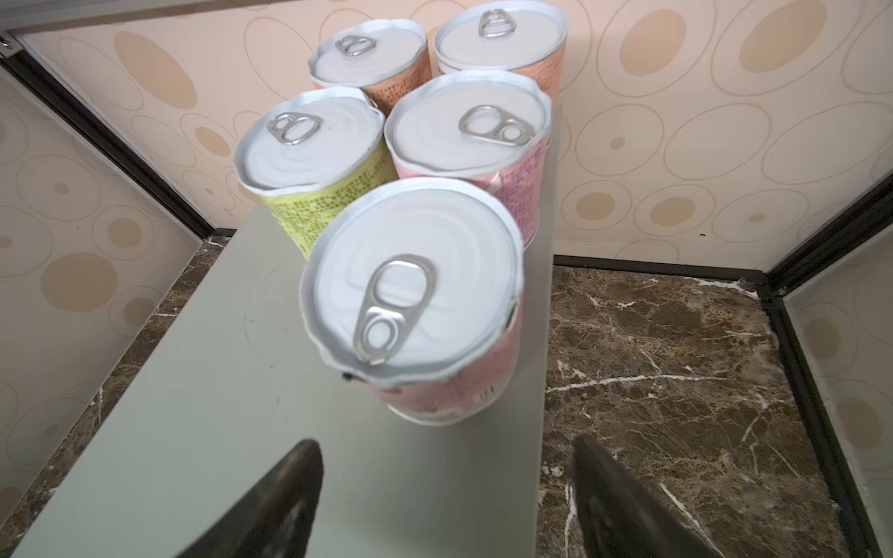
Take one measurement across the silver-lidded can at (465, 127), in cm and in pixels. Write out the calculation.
Physical size: about 7.7 cm
Opposite edges: (406, 95), (543, 170)
Apparent size = sqrt((543 - 406)^2 + (170 - 95)^2) = 156 px
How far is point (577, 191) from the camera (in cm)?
49.7
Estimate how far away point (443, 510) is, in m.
0.12
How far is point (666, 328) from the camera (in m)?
0.49
